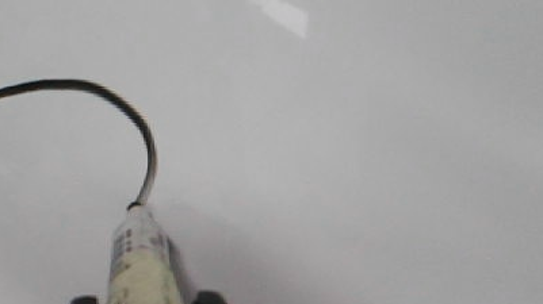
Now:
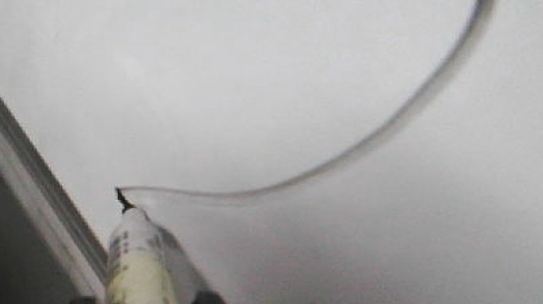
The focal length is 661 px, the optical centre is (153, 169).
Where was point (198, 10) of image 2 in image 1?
out of view
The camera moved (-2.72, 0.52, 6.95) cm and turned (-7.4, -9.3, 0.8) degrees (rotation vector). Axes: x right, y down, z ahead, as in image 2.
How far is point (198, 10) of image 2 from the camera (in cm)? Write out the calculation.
In image 1: out of view, so can't triangulate
Depth ≈ 15.4 cm
